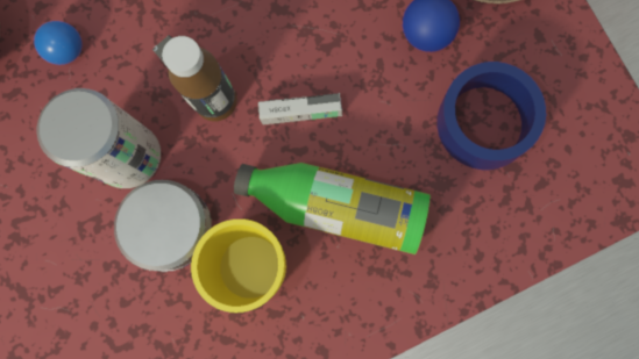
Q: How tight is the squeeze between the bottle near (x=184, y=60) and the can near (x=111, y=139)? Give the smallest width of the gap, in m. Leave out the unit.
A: 0.047
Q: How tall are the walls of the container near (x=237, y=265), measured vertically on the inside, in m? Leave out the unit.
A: 0.070
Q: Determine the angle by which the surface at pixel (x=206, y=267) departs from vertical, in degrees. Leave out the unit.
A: 4
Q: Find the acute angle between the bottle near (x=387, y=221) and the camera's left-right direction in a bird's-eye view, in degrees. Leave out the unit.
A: 15
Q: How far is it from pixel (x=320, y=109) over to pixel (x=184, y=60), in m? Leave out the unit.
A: 0.150
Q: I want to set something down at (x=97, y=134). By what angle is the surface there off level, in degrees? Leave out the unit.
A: 0
